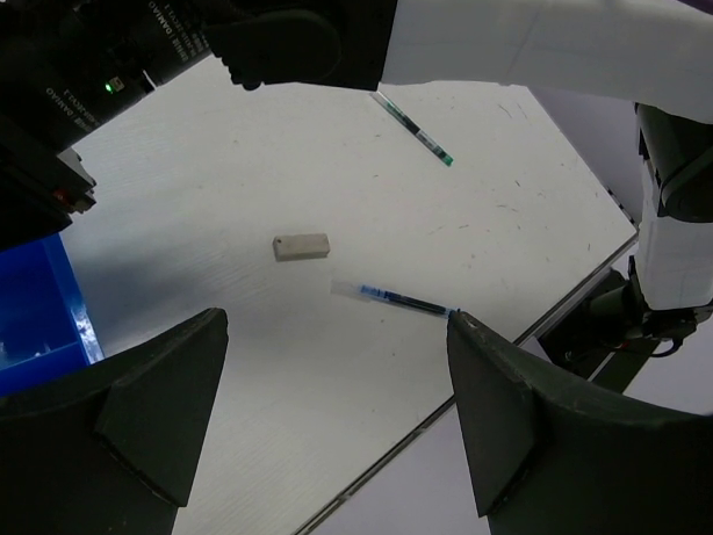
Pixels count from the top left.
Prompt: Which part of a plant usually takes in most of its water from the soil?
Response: The roots take in most of a plant's water from the soil.

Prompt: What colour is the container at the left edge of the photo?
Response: The container at the left edge is blue.

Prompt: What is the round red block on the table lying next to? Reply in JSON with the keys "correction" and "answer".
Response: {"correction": "The block on the table is not round or red; it is rectangular and greyish beige.", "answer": "It is lying near a pen with a clear cap."}

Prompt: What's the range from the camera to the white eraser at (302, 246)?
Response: 44.7 centimetres

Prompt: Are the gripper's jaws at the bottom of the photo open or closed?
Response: The gripper is open, with a wide gap between its two jaws.

